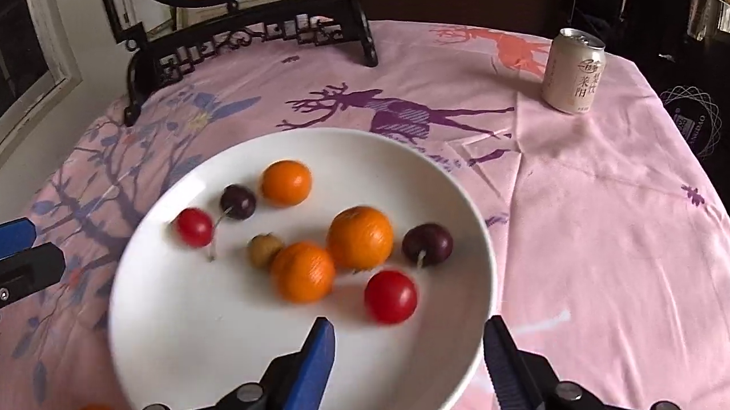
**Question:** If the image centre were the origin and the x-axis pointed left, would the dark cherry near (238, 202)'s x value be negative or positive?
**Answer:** positive

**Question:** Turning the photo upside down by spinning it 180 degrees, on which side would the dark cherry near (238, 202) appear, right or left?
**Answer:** right

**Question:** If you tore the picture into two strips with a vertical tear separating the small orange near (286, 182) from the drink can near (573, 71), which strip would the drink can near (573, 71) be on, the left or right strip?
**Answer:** right

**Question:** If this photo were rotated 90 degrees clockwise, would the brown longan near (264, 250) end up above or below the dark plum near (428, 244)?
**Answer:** above

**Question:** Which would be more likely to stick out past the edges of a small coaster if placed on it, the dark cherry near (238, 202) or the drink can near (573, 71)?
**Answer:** the drink can

